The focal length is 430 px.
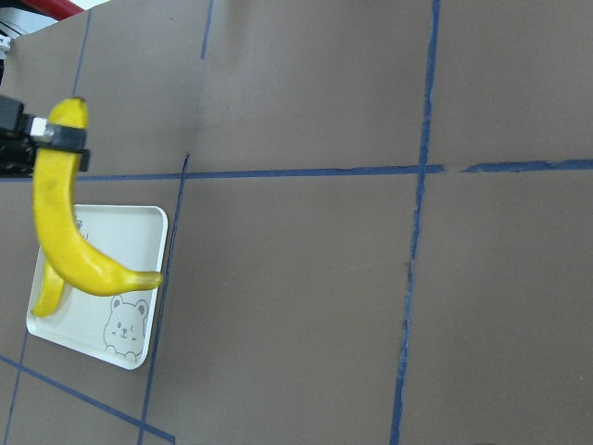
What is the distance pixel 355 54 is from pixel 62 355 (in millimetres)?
747

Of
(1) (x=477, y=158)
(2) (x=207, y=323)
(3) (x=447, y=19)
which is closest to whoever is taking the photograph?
(1) (x=477, y=158)

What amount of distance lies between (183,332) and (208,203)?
0.659 ft

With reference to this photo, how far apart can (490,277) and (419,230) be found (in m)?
0.09

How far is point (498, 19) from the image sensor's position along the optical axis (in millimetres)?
475

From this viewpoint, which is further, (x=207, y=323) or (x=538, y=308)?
(x=207, y=323)

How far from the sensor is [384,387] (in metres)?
0.47

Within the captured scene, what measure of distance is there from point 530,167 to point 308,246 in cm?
27.0

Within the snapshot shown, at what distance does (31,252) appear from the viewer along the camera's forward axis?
93.9 centimetres

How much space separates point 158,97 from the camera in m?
0.79

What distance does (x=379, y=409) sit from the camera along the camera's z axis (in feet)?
1.55

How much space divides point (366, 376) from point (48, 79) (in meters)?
1.02

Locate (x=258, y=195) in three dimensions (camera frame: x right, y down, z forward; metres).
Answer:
(-0.057, -0.038, 0.620)

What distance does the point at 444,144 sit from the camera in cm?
48.5

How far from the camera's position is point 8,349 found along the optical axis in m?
0.92

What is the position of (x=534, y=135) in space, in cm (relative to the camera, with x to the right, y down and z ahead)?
(24.1, -8.7, 43.6)

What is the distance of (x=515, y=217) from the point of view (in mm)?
433

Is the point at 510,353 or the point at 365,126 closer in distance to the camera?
the point at 510,353

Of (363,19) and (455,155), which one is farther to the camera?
(363,19)

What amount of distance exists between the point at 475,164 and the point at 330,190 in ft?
0.58

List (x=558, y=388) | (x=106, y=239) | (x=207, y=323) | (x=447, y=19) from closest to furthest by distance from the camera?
(x=558, y=388)
(x=447, y=19)
(x=207, y=323)
(x=106, y=239)

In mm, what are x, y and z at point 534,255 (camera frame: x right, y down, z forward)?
(231, 34, 418)

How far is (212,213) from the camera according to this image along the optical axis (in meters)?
0.66
